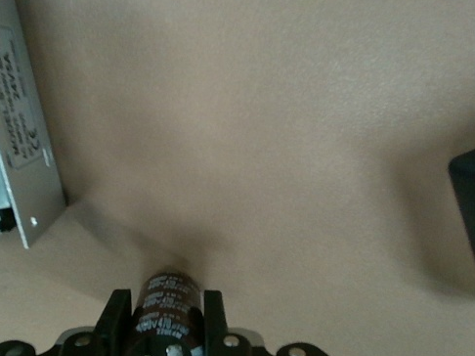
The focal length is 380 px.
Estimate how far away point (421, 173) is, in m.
0.150
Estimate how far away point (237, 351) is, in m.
0.113
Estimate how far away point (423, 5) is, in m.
0.133
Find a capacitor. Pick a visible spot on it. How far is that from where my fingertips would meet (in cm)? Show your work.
Where the fingertips would meet: at (165, 326), depth ≈ 16.4 cm
Capacitor: at (163, 347), depth ≈ 12.8 cm
Ahead = object depth − fingertip depth = 12.8 − 16.4 = -3.6 cm
Right of the fingertips ≈ 0.1 cm
Down from the fingertips ≈ -0.6 cm
Total distance = √(ahead² + right² + down²) = √((-3.6)² + 0.1² + (-0.6)²) = 3.7 cm
